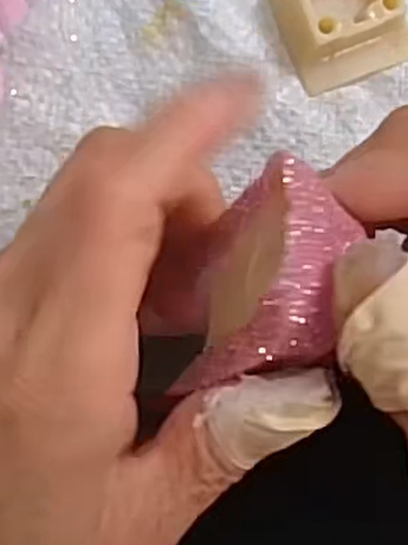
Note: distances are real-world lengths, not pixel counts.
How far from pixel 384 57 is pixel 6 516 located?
0.546ft

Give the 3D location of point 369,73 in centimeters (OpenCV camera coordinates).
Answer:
(5.1, -6.1, 23.9)

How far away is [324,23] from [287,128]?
0.033 m

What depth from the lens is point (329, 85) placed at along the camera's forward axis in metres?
0.237

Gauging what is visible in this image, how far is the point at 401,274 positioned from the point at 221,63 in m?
0.113

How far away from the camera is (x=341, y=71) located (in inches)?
9.33

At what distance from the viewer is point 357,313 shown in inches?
5.53

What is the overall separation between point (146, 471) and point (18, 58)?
12.7cm

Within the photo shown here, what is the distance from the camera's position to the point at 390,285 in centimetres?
14.0

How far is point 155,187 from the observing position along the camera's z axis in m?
0.147

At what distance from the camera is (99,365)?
5.91 inches

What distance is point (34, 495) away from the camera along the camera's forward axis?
15.1cm

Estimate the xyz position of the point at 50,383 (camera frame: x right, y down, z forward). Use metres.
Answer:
(-0.027, 0.019, 0.148)

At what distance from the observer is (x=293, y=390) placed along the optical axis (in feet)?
0.512

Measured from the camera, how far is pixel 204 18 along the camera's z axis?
0.751 ft

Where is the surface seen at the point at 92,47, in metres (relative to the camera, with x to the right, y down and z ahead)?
(-0.033, -0.066, 0.233)

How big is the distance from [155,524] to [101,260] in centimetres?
5.4
